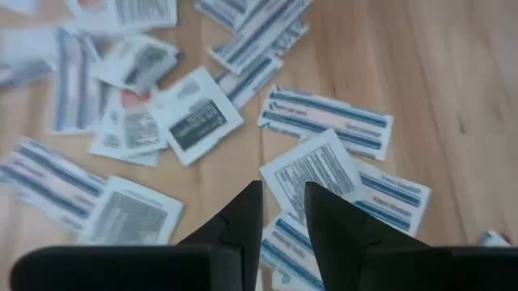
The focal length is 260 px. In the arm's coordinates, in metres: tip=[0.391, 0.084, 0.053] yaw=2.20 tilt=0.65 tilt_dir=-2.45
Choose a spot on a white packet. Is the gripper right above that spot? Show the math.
White packet: pixel (282, 194)
Where the gripper would land: (279, 203)
Gap right in the image ≈ 0.002 m
Gap up in the image ≈ 0.006 m
Image right, in the arm's axes = (cos(yaw), sin(yaw)) = (cos(2.20), sin(2.20)) = (-0.589, 0.808)
Image up, in the arm's axes = (-sin(yaw), cos(yaw)) = (-0.808, -0.589)
Move = gap right × image right + gap up × image up = 0.002 × (-0.589, 0.808) + 0.006 × (-0.808, -0.589) = (-0.006, -0.002) m
Goal = tip + move = (0.391, 0.084) + (-0.006, -0.002) = (0.385, 0.082) m
Length of the move = √((-0.006)² + (-0.002)²) = 0.006 m
Lined up (within 0.02 m)? 0.006 < 0.02, so yes
